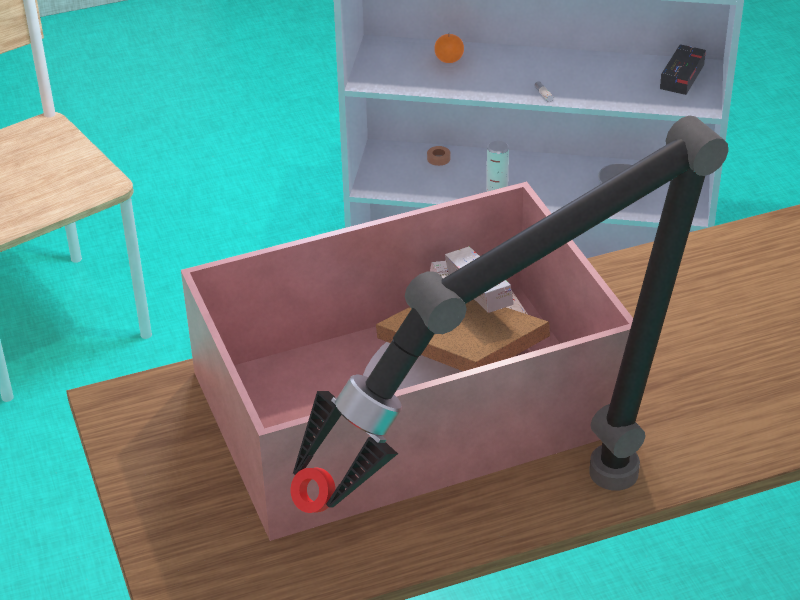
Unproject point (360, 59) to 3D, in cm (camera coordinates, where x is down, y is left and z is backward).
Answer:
(-57.3, 9.4, -395.9)

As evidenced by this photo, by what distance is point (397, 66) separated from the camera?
3.93 metres

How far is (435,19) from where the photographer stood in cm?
398.5

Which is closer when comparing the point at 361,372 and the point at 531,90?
the point at 361,372

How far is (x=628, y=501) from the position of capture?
99.16 inches

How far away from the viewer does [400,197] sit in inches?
159.40

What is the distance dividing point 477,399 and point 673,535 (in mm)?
1320

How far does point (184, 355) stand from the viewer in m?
4.11

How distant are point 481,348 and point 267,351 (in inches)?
15.92

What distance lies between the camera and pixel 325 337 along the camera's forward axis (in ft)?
9.20

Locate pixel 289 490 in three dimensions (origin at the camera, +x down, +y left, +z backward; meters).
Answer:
(0.278, 0.161, -2.421)

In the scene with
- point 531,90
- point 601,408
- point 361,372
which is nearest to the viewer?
point 601,408

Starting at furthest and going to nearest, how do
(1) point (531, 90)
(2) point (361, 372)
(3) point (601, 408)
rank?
(1) point (531, 90) → (2) point (361, 372) → (3) point (601, 408)

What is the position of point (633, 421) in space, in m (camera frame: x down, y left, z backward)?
(0.181, -0.347, -2.470)

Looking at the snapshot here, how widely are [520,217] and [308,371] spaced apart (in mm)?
442

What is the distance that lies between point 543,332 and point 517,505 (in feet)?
0.94

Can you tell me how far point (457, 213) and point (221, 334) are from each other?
43.6 cm

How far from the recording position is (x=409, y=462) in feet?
8.14

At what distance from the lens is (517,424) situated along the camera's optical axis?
252.2 cm

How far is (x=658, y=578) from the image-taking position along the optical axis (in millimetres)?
3535

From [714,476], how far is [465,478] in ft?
1.26

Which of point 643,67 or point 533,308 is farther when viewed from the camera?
point 643,67
